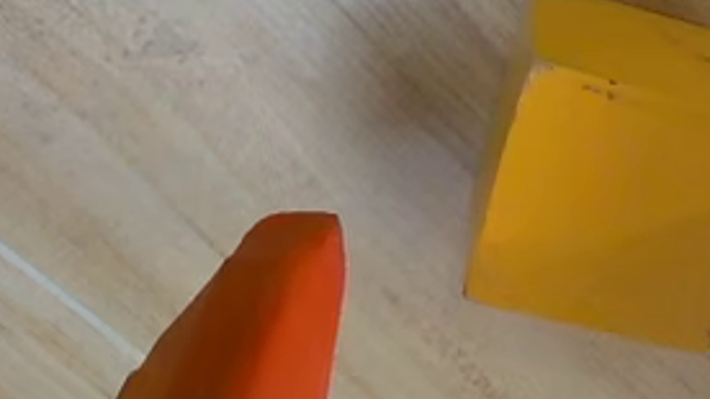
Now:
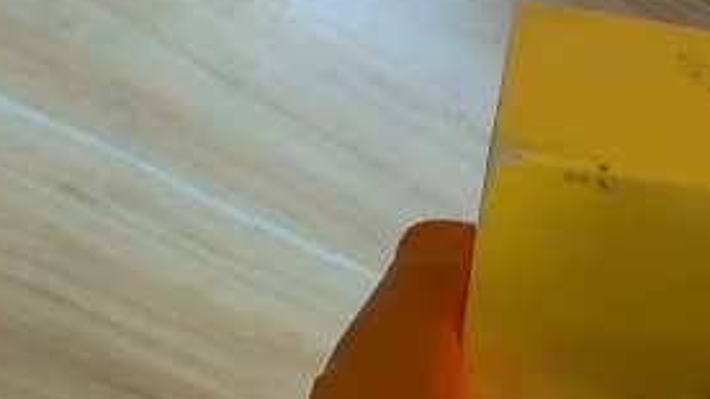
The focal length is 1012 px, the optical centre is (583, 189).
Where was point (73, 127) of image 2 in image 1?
[9, 247]
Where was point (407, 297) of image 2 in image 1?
on the gripper
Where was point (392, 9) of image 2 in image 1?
[439, 236]
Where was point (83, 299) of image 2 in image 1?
out of view
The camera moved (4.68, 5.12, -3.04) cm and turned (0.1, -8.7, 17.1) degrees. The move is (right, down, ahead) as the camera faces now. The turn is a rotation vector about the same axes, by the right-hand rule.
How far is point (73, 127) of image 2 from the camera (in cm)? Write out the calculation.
Same point in image 1: (9, 247)
Lens distortion: small
Corrected for the turn = (9, 247) rotated by (-0.1, 8.7, -17.1) degrees = (234, 378)
Disparity in y = 378 − 127 = 251 px
Pixels from centre = 378 − 189 = 189 px
Depth = (focal length × move down − pixels from centre × move ahead) / disparity = (1012 × 5.12 − 189 × (-3.04)) / 251 = (5181.44 − (-574.56)) / 251 = 5756 / 251 = 22.9 cm
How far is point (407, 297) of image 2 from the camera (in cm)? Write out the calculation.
Same point in image 1: it moves with the camera, so can't triangulate
Depth ≈ 12.1 cm
